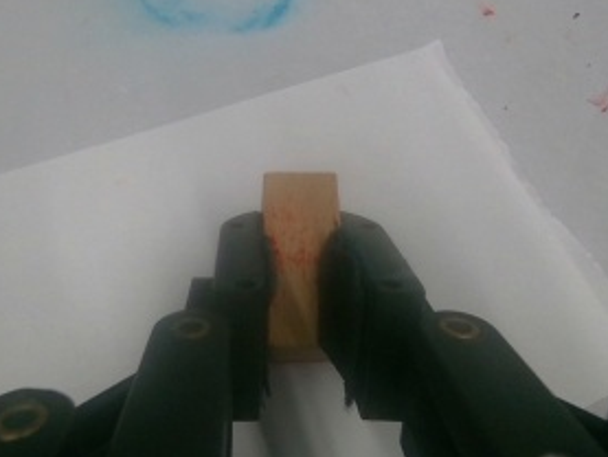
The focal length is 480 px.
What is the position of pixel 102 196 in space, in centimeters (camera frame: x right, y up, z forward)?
(-5.0, 0.8, 11.4)

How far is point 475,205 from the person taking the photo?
12.6cm

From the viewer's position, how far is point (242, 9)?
144 mm

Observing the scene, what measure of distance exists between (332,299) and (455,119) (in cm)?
7.3

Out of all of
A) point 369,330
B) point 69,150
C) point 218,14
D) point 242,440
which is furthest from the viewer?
point 218,14

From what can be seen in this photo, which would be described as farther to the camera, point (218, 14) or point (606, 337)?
point (218, 14)

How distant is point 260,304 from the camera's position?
2.93 inches

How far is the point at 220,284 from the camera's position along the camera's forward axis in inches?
2.98

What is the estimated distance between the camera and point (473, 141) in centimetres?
13.4

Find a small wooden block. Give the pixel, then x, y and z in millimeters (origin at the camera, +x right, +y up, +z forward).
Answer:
[299,242], at (-1, -3, 94)

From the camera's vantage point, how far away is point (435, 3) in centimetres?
15.4

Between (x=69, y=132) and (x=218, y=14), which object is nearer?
(x=69, y=132)

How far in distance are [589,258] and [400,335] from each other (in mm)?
75

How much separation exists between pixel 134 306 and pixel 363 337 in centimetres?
5.5

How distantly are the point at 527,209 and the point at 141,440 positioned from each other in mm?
112

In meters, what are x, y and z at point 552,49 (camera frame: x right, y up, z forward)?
(0.074, 0.054, 0.152)

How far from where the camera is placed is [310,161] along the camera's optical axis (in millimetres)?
125

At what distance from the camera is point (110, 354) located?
0.327 ft
